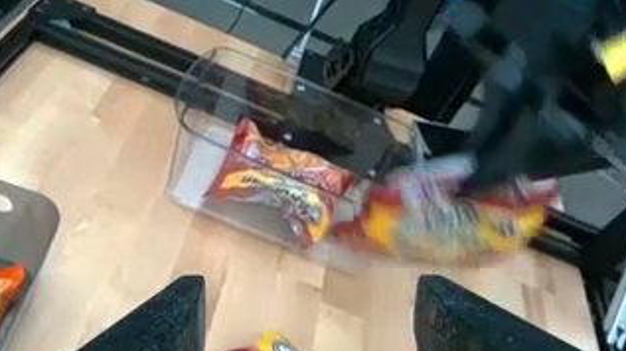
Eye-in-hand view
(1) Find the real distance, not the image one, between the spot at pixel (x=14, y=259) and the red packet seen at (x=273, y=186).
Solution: Roughly 242 mm.
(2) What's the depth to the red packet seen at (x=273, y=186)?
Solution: The camera is 608 mm from the red packet seen at (x=273, y=186).
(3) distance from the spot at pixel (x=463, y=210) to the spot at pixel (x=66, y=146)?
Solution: I'd say 393 mm.
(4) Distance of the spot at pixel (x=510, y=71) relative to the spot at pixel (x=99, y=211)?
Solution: ~376 mm
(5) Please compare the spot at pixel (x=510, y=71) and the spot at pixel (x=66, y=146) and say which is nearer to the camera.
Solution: The spot at pixel (x=510, y=71) sits closer.
